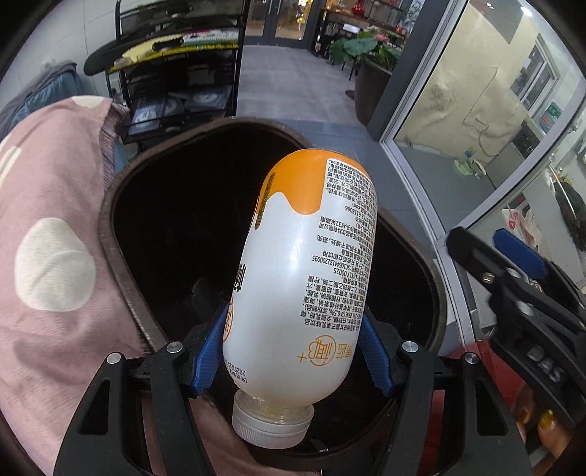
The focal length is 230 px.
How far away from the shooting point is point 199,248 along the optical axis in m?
0.331

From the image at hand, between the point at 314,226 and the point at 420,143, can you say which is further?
the point at 420,143

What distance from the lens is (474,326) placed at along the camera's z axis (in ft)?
2.570

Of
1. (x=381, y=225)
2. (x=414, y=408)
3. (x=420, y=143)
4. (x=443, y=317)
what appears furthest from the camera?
(x=420, y=143)

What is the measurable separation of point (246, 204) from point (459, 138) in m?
1.861

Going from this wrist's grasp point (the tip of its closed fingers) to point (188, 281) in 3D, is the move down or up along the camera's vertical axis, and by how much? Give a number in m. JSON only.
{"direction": "down", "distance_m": 0.031}

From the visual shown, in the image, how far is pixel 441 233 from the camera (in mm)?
999

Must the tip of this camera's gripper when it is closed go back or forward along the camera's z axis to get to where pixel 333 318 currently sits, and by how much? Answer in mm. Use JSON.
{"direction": "back", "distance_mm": 56}

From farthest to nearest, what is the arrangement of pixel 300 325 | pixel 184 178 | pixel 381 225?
1. pixel 184 178
2. pixel 381 225
3. pixel 300 325

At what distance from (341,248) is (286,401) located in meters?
0.061

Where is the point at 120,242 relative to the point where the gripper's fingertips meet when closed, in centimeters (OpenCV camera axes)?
(-13.4, -3.7, 0.5)

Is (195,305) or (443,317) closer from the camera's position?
(443,317)

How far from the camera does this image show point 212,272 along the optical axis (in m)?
0.412

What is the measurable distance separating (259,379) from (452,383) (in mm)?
72

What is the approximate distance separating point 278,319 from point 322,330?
15mm

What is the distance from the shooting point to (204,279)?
40.8 cm

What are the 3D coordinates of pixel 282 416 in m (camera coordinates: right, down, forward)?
(-0.005, 0.068, 0.072)

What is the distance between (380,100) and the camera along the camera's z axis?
1.154 meters

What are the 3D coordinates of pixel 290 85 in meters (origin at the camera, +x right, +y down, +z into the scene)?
(-0.032, -1.615, 1.858)

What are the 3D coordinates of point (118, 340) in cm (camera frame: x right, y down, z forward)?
(-9.2, 5.0, 8.3)

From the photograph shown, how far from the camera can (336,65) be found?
8.366 ft

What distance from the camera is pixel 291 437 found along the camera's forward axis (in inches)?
2.71

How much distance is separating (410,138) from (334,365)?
63.41 inches

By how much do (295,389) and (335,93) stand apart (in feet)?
8.264

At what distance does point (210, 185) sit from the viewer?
0.806 feet

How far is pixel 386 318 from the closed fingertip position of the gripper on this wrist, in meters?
0.151

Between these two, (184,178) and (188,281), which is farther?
(188,281)
